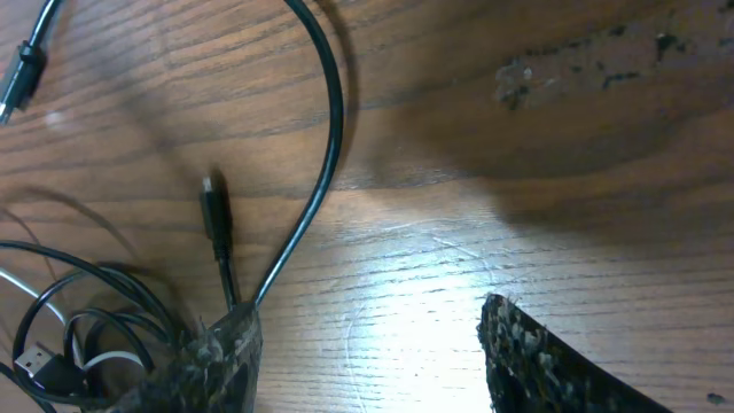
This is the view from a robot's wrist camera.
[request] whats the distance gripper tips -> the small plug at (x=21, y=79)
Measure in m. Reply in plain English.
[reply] Straight-line range from the fingertips to the small plug at (x=21, y=79): 0.221 meters.
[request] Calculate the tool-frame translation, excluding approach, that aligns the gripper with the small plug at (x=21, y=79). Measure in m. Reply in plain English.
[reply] The sideways and vertical offset from the gripper's axis to the small plug at (x=21, y=79) is 0.175 meters to the left and 0.051 meters up.
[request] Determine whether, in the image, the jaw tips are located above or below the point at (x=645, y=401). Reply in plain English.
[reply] In the image, the jaw tips are above the point at (x=645, y=401).
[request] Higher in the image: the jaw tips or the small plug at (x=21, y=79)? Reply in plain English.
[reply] In the image, the small plug at (x=21, y=79) appears higher than the jaw tips.
